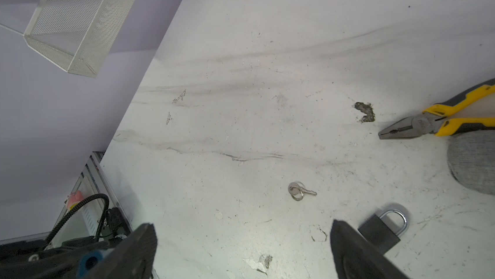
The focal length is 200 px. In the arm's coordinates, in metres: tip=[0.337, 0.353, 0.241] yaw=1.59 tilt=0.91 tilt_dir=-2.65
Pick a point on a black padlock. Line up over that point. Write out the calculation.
Black padlock: pixel (375, 230)
Spot straight below the gripper: (317, 202)
Gap right in the image: about 0.064 m
Gap up in the image: about -0.026 m
Image right, in the arm's axes = (cos(yaw), sin(yaw)) = (cos(1.59), sin(1.59)) = (-0.019, 1.000)
Image up, in the arm's axes = (-sin(yaw), cos(yaw)) = (-1.000, -0.019)
Move = gap right * image right + gap up * image up = 0.064 * (-0.019, 1.000) + (-0.026) * (-1.000, -0.019) = (0.025, 0.064) m
Target = tip + move = (0.337, 0.353) + (0.025, 0.064) = (0.362, 0.417) m
Distance to move = sqrt(0.025^2 + 0.064^2) = 0.069 m
Lined up already (within 0.02 m)? 0.069 >= 0.02, so no
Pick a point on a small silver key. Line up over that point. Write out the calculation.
Small silver key: pixel (297, 190)
Spot straight below the gripper: (317, 202)
Gap right in the image: about -0.026 m
Gap up in the image: about 0.015 m
Image right, in the arm's axes = (cos(yaw), sin(yaw)) = (cos(1.59), sin(1.59)) = (-0.019, 1.000)
Image up, in the arm's axes = (-sin(yaw), cos(yaw)) = (-1.000, -0.019)
Move = gap right * image right + gap up * image up = -0.026 * (-0.019, 1.000) + 0.015 * (-1.000, -0.019) = (-0.015, -0.026) m
Target = tip + move = (0.337, 0.353) + (-0.015, -0.026) = (0.322, 0.327) m
Distance to move = sqrt((-0.015)^2 + (-0.026)^2) = 0.030 m
Lined up already (within 0.02 m)? 0.030 >= 0.02, so no
